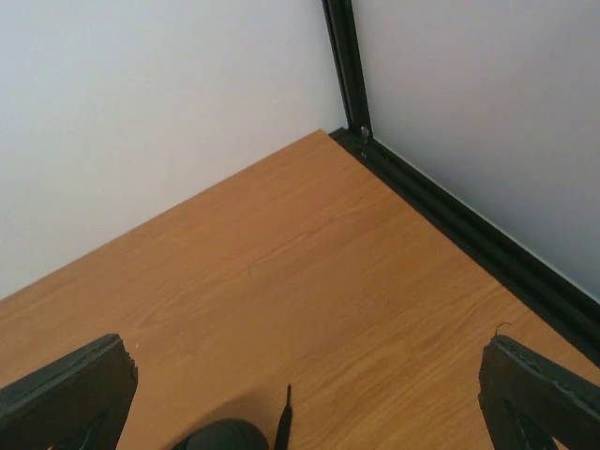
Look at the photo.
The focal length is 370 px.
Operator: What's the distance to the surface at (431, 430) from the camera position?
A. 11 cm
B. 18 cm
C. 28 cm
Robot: C.
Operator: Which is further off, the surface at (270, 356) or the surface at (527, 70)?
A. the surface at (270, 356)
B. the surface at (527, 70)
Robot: A.
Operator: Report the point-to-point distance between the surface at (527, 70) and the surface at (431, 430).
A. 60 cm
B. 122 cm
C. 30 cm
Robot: C.
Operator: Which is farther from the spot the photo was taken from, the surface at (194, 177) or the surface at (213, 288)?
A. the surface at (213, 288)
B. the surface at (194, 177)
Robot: B.
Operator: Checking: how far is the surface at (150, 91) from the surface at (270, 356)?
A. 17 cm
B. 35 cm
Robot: B.
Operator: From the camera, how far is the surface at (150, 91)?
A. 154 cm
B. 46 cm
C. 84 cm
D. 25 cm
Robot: B.
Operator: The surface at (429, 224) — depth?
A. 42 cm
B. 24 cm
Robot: A.
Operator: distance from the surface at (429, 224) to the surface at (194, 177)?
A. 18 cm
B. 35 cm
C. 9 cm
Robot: B.
